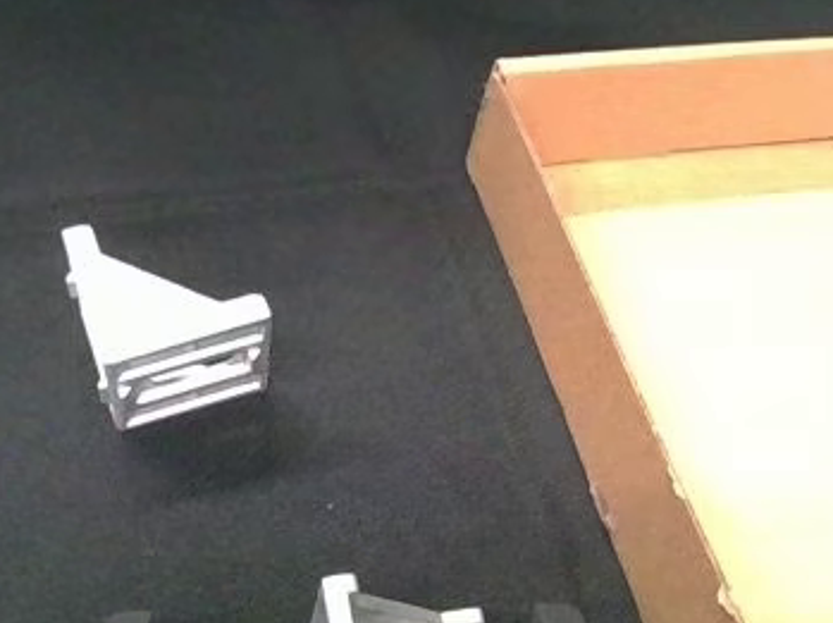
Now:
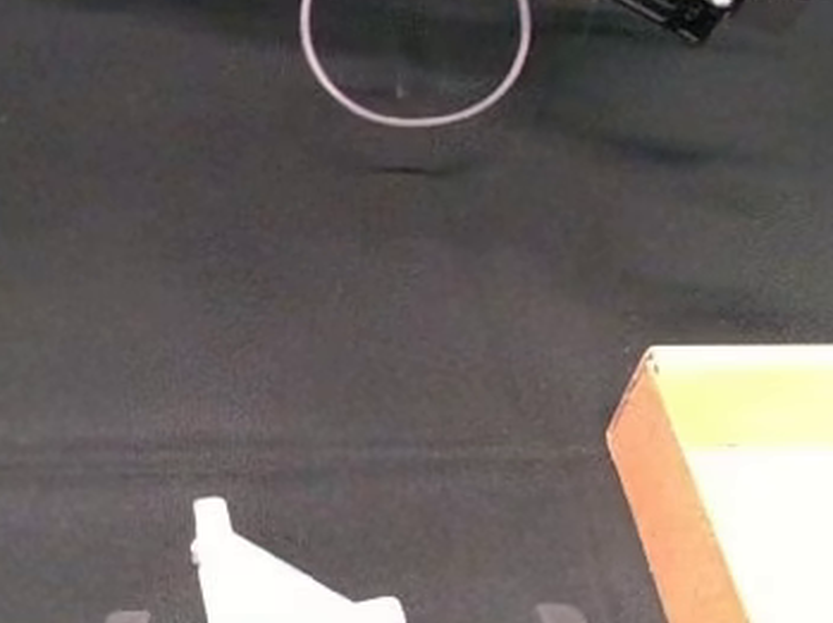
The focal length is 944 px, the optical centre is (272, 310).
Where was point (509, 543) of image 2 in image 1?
[376, 262]
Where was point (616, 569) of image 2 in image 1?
[477, 275]
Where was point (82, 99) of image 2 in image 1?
out of view
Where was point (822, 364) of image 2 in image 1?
[657, 66]
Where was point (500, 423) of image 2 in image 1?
[364, 160]
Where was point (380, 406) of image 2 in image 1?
[247, 154]
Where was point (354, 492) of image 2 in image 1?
[226, 231]
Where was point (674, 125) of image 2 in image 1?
out of view
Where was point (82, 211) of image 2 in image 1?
out of view
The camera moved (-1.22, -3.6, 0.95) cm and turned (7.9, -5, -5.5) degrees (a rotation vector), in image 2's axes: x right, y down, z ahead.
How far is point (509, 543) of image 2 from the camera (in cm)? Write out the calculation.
Same point in image 1: (376, 262)
Lens distortion: small
Corrected for the turn = (376, 262) rotated by (-7.9, 5, 5.5) degrees = (459, 407)
Parallax in y = 407 - 543 = -136 px
Pixels from centre = 407 - 310 = 97 px
Depth = (focal length * move down - pixels from centre * move ahead) / parallax = (944 * (-3.6) - 97 * 0.95) / (-136) = (-3398.4 - 92.15) / (-136) = -3490.55 / (-136) = 25.7 cm
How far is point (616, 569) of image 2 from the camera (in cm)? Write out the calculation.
Same point in image 1: (477, 275)
Lens distortion: small
Corrected for the turn = (477, 275) rotated by (-7.9, 5, 5.5) degrees = (563, 431)
Parallax in y = 431 - 569 = -138 px
Pixels from centre = 431 - 310 = 121 px
Depth = (focal length * move down - pixels from centre * move ahead) / parallax = (944 * (-3.6) - 121 * 0.95) / (-138) = (-3398.4 - 114.95) / (-138) = -3513.35 / (-138) = 25.5 cm
